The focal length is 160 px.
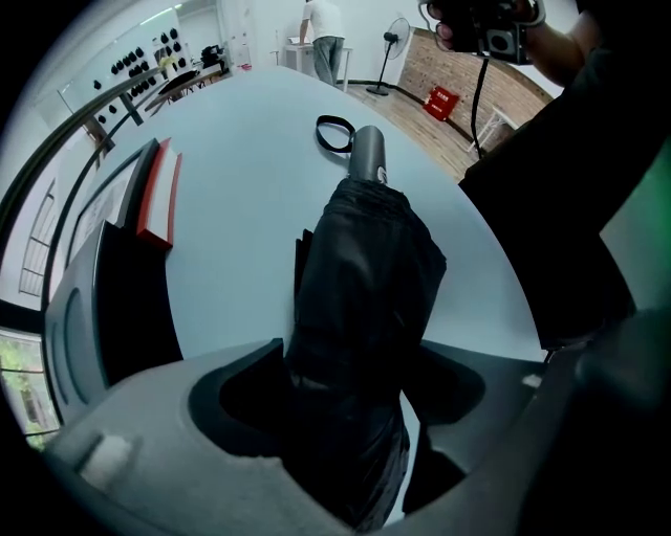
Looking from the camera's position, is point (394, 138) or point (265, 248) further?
point (394, 138)

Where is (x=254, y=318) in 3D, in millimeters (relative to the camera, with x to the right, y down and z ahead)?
(-61, 41, 105)

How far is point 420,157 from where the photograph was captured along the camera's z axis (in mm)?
182

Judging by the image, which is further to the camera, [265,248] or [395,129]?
[395,129]

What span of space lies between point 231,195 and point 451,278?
0.23 meters

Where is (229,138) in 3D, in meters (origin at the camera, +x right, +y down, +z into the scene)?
(-0.154, -0.177, 0.162)

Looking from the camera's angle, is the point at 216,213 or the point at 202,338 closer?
the point at 202,338

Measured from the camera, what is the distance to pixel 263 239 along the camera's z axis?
12.4 cm

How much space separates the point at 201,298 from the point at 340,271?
116mm

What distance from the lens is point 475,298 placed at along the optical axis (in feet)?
0.42

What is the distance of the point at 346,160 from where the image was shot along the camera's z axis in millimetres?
161

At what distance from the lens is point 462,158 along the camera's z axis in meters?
1.53

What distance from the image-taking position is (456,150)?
62.29 inches

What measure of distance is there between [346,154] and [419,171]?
0.10m

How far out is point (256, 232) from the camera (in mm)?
125

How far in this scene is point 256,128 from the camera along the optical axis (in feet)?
0.56

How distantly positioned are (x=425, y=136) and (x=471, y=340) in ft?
8.10
